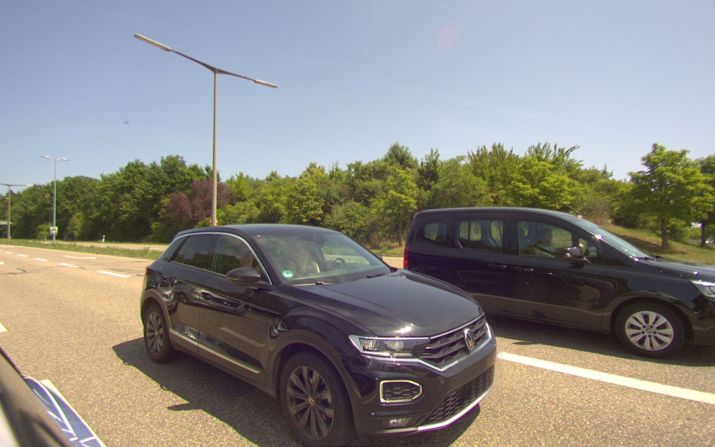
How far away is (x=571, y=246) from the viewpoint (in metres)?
4.81

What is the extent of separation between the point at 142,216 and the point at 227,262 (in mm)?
63528

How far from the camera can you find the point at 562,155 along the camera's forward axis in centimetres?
3621

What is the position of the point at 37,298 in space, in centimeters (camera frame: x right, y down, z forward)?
(-718, 168, 849)

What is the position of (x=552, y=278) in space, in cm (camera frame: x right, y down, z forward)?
(260, 70, 483)

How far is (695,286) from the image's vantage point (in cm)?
433

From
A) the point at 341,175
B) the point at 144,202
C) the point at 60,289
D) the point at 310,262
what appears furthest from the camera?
the point at 144,202

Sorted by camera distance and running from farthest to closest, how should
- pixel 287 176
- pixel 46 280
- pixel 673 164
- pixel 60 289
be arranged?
pixel 287 176 > pixel 673 164 > pixel 46 280 > pixel 60 289

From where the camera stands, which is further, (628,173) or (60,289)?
(628,173)

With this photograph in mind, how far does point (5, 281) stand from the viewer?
11.6m

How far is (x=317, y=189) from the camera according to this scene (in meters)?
35.8

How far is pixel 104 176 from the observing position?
73.5m

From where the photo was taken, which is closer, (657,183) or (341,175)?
(657,183)

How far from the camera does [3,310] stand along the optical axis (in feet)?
23.4

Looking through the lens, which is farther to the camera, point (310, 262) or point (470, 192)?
point (470, 192)

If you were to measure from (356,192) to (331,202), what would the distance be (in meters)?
2.61

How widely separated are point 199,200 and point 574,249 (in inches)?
1892

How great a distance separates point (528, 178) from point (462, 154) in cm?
600

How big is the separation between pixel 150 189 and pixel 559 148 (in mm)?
52535

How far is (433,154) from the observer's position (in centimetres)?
3184

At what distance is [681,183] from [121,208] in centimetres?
6861

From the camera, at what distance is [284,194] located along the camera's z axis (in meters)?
40.0

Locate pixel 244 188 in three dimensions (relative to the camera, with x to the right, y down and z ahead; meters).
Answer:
(-14.15, -4.30, 49.07)
